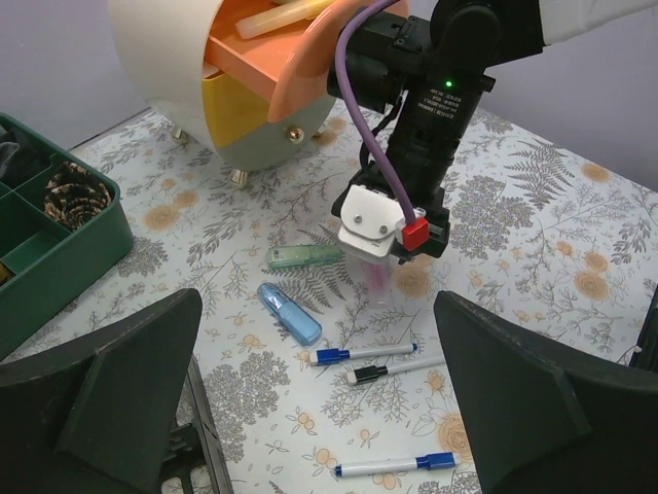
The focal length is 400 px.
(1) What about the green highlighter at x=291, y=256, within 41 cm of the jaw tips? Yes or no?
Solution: Yes.
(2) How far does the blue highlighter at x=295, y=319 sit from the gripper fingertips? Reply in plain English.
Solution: The blue highlighter at x=295, y=319 is located 10.7 in from the end effector's fingertips.
